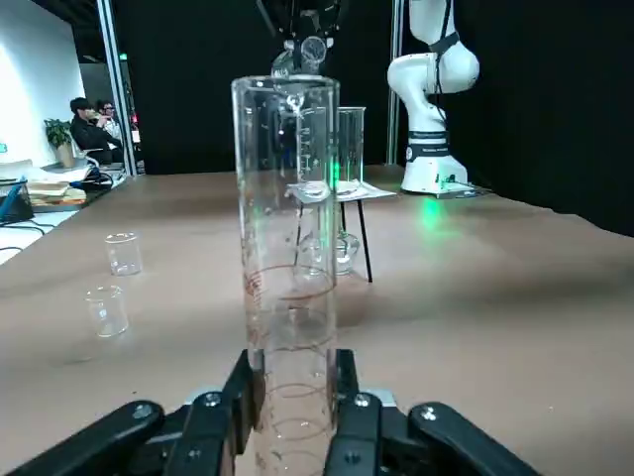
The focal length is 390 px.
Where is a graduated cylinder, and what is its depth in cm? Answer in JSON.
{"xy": [289, 248], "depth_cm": 11.0}
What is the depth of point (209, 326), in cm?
46.2
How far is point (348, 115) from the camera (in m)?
0.519
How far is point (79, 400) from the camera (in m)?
0.345
